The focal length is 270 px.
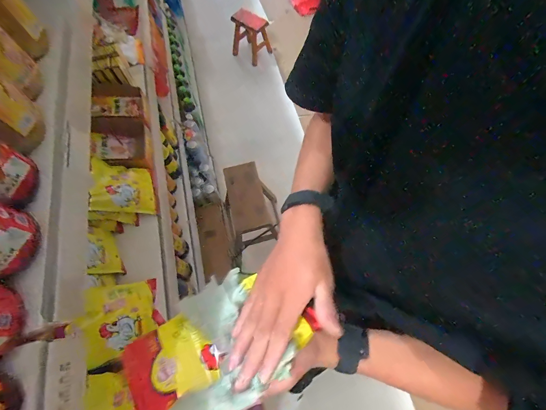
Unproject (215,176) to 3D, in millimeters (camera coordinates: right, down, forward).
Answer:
(-315, -156, 1464)

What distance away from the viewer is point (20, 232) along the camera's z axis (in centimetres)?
27.9

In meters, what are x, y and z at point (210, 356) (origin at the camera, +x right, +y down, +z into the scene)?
(-0.067, 0.163, 0.285)

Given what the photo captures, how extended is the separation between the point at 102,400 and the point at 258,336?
39.6 centimetres

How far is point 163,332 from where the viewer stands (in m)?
0.309

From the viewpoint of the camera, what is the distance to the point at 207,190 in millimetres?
1324

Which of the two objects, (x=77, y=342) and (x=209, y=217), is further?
(x=209, y=217)

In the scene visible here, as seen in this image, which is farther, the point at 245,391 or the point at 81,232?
the point at 81,232

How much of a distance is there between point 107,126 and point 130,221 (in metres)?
0.313

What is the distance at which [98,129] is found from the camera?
2.551 feet

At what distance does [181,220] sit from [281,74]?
1.950 metres

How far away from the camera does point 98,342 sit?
19.63 inches

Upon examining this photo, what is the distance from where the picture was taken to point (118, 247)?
2.191 feet

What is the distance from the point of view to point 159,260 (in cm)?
75.2

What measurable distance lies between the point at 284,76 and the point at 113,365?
99.32 inches

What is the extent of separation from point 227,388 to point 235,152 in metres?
1.539

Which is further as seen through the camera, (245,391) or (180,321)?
(180,321)

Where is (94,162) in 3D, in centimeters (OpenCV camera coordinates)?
(-43.2, -10.2, 64.2)

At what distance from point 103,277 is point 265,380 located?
508mm

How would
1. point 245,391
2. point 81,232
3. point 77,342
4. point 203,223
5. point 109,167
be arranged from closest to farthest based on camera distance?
point 245,391
point 77,342
point 81,232
point 109,167
point 203,223

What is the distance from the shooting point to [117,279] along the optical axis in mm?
635

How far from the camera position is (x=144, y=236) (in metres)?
0.728

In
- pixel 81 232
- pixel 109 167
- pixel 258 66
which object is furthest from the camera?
pixel 258 66
